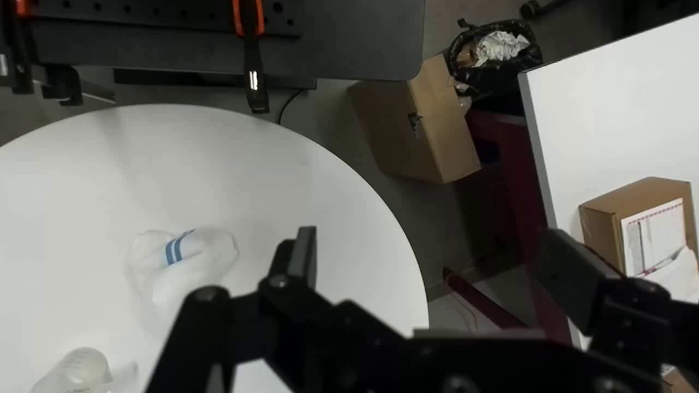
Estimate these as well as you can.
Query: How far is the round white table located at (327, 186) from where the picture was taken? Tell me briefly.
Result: Maybe 69.4 cm.
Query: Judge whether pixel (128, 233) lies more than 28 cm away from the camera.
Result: yes
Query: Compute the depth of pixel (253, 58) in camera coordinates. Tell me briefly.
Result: Its depth is about 47.3 cm.
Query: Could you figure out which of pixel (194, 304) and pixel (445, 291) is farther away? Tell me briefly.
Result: The more distant is pixel (445, 291).
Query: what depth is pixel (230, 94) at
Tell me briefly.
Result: Close to 112.0 cm.
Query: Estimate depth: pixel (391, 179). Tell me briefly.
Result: Depth: 153.6 cm.
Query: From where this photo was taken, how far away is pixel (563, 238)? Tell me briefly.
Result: That's 14.6 cm.
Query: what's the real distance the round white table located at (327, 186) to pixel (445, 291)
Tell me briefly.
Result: Around 108.7 cm, point to point.
